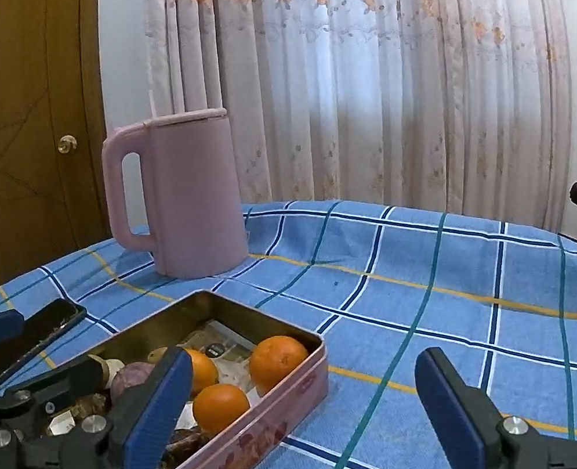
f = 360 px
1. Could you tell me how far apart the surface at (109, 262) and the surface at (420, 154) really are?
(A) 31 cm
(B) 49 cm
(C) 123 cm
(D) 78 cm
(C) 123 cm
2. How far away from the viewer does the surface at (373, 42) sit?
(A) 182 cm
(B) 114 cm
(B) 114 cm
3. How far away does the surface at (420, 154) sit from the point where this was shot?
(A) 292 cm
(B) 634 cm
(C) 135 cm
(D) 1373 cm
(C) 135 cm
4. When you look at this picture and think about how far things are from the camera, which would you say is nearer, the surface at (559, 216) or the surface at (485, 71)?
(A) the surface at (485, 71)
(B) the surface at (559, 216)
(A) the surface at (485, 71)
